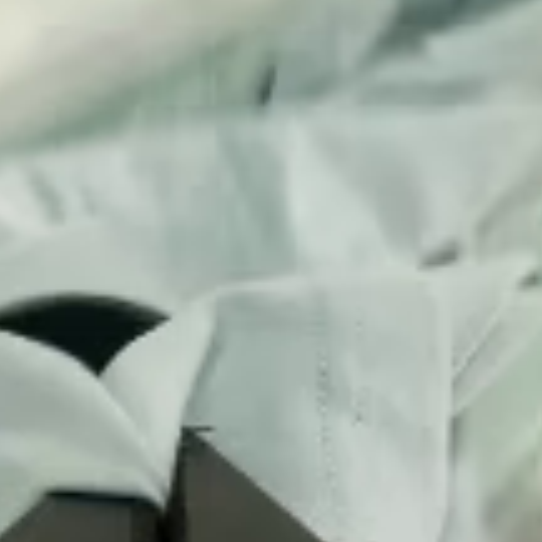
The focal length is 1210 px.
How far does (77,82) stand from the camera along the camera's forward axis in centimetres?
44.8

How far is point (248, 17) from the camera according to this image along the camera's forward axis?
51.2 cm

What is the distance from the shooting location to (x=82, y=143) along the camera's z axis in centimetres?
44.5

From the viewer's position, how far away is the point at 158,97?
0.473 m

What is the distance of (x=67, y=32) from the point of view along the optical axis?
0.445 metres

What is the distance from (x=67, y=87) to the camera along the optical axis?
1.460ft

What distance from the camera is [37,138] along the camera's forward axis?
1.425 ft
